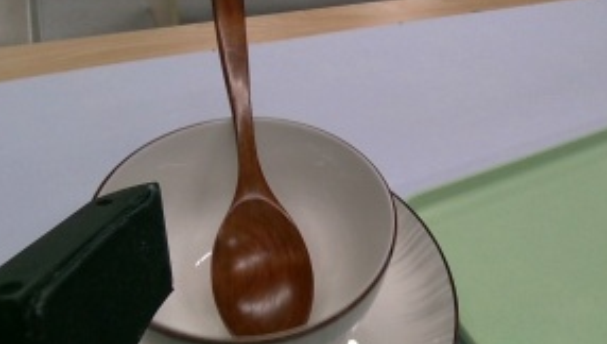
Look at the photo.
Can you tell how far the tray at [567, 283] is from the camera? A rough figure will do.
Roughly 24 centimeters from the viewpoint.

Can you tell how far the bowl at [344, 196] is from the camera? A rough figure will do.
Roughly 21 centimeters from the viewpoint.

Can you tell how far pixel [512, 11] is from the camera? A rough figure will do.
Roughly 53 centimeters from the viewpoint.

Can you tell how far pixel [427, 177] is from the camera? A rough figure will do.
Roughly 31 centimeters from the viewpoint.

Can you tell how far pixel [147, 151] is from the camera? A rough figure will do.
Roughly 21 centimeters from the viewpoint.

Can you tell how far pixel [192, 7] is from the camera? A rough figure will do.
Roughly 165 centimeters from the viewpoint.

